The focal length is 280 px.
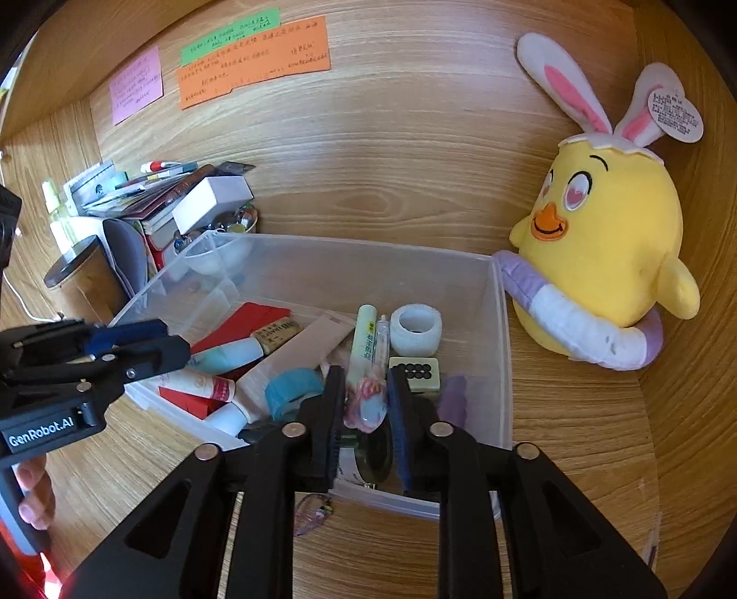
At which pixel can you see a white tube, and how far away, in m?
[198,384], 0.153 m

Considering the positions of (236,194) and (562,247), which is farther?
(236,194)

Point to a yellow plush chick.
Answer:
(609,258)

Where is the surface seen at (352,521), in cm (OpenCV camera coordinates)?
(-0.6, 12.3, 12.9)

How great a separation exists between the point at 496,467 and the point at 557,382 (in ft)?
0.541

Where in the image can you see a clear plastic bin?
[502,351]

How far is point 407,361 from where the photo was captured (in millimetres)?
188

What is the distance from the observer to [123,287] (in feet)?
0.830

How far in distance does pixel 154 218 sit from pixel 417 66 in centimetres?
31.9

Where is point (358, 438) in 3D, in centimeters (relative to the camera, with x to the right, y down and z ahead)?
(-0.2, 6.0, 11.8)

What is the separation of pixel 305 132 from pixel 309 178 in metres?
0.055

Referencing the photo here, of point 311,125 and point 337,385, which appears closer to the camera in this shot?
point 337,385

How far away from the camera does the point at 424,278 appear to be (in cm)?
20.7

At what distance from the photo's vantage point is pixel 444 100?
20.5 centimetres

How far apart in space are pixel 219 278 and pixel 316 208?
13.5 centimetres

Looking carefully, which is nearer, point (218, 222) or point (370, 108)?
point (370, 108)

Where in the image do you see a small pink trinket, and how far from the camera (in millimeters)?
(313, 511), 133 millimeters

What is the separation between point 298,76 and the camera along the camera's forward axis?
0.698 ft

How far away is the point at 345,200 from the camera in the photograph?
0.984ft

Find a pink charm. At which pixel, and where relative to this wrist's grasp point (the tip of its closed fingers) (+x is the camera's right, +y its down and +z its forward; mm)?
(366, 404), offset (0, 5, -15)

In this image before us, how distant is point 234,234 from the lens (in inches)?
9.15

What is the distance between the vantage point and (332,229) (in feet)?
1.069
